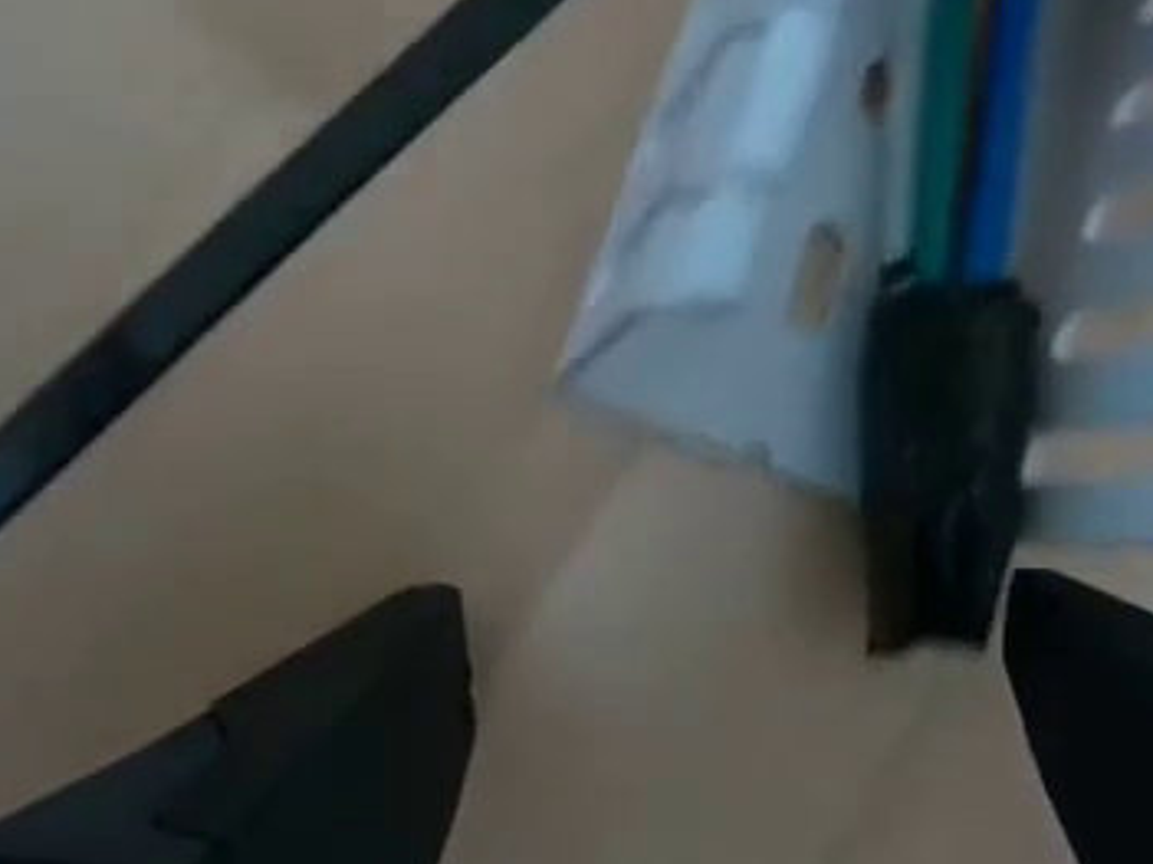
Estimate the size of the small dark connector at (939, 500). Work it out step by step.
Physical size ≈ 3.6 cm
Edges: (929, 643), (955, 282)
Size in pixels = sqrt((955 - 929)^2 + (643 - 282)^2) = 362 px
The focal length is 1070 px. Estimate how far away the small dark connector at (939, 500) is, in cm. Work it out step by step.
Distance = focal length * physical size / size in pixels = 1070 * 3.6 / 362 = 10.6 cm
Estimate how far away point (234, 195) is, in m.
0.10
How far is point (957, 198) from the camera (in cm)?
11.2
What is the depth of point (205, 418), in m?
0.10
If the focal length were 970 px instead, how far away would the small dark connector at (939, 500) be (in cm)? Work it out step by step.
Distance = focal length * physical size / size in pixels = 970 * 3.6 / 362 = 9.6 cm
